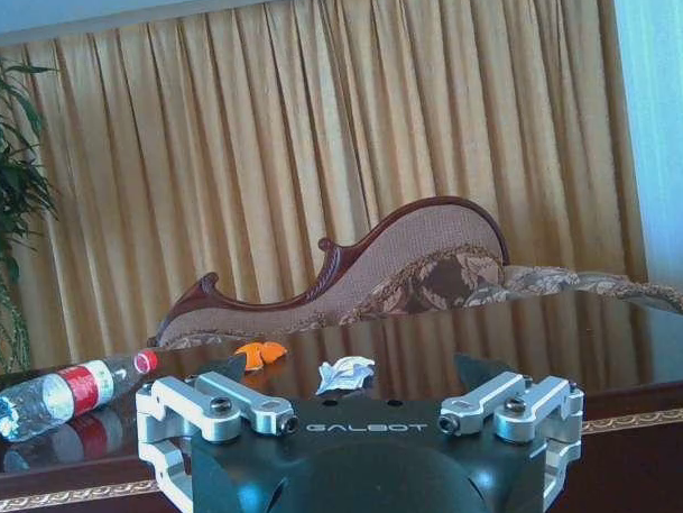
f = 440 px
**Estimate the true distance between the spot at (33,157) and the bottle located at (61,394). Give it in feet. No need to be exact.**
8

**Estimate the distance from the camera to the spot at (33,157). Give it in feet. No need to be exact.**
8

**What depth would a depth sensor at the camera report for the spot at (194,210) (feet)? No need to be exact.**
8

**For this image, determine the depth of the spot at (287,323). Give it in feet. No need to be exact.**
6

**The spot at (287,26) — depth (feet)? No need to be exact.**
8

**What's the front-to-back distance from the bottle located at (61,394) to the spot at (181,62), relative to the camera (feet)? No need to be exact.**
7

